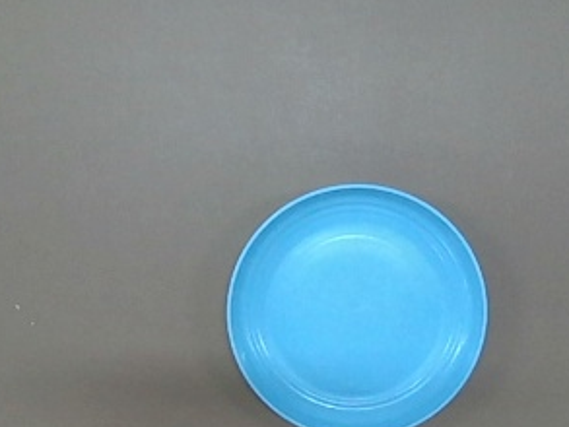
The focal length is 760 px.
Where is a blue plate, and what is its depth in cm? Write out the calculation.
Position in the image: (356, 292)
Edge pixels: (267, 402), (448, 221)
Span in pixels = sqrt((448 - 267)^2 + (402 - 221)^2) = 256 px
True span ≈ 19.6 cm
Depth = focal length * true span / span in pixels = 760 * 19.6 / 256 = 58.2 cm
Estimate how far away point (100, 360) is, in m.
0.610
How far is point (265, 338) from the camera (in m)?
0.591
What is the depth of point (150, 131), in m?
0.592
